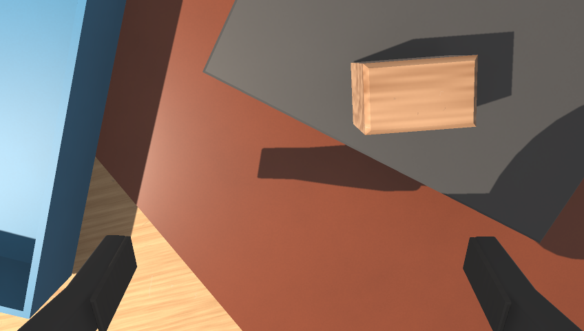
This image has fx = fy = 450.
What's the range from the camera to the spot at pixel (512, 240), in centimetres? 20.5 cm.
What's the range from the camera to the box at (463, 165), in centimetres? 15.5 cm.
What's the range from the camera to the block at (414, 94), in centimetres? 12.4 cm.
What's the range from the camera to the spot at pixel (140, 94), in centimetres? 18.6 cm.
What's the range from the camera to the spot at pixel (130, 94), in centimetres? 18.5 cm.
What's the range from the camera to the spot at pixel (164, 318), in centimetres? 21.1 cm.
